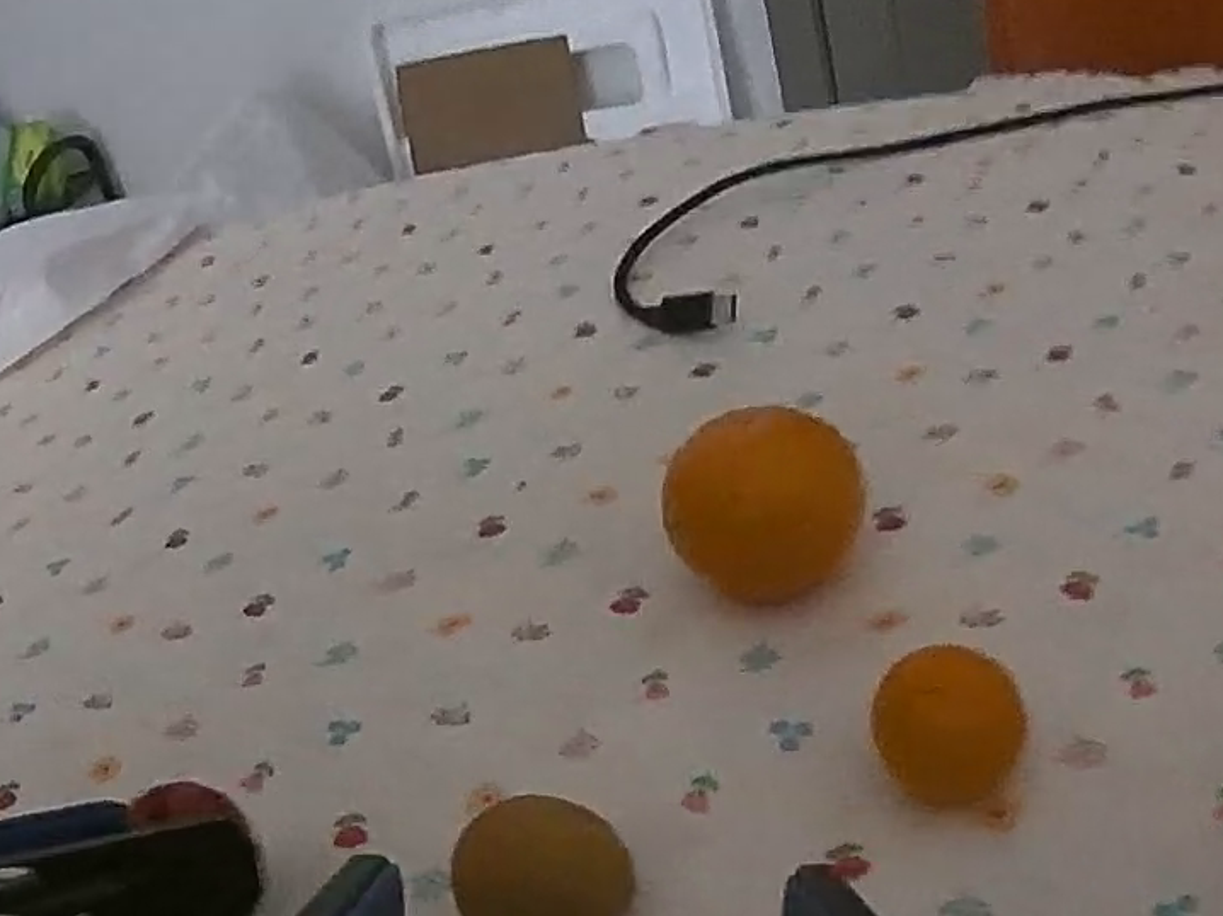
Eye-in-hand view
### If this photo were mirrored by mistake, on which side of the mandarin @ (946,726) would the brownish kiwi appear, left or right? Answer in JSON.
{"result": "right"}

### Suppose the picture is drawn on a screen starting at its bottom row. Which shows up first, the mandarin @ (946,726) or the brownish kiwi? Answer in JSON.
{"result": "the brownish kiwi"}

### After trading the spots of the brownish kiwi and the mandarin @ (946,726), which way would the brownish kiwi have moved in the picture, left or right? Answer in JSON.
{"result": "right"}

